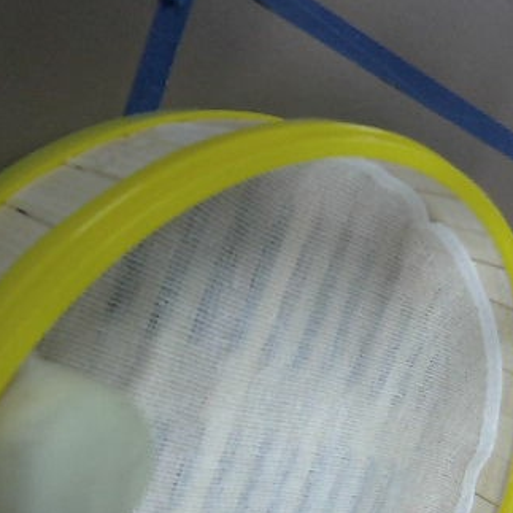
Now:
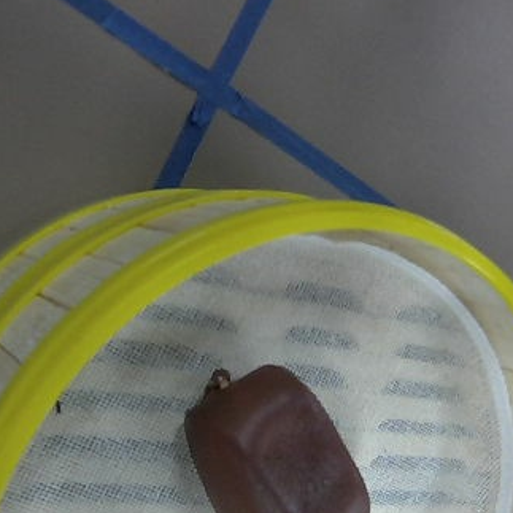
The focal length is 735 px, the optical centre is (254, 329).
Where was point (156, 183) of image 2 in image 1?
[128, 106]
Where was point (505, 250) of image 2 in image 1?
out of view
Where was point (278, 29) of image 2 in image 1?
out of view
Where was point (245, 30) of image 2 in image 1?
out of view
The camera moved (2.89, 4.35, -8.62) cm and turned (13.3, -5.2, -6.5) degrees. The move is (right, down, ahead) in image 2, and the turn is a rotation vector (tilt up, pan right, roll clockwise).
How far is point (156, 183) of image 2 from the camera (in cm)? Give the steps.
In image 1: (128, 106)
Lens distortion: small
Without the rotation = (128, 106) rotated by (-13.3, 5.2, 6.5) degrees = (215, 276)
Disparity in y = 276 - 183 = 93 px
Pixels from centre = 276 - 329 = -53 px
Depth = (focal length * move down - pixels from centre * move ahead) / disparity = (735 * 4.35 - (-53) * (-8.62)) / 93 = (3197.25 - 456.86) / 93 = 2740.39 / 93 = 29.5 cm
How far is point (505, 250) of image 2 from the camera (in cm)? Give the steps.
In image 1: out of view, so can't triangulate
Depth ≈ 40.8 cm
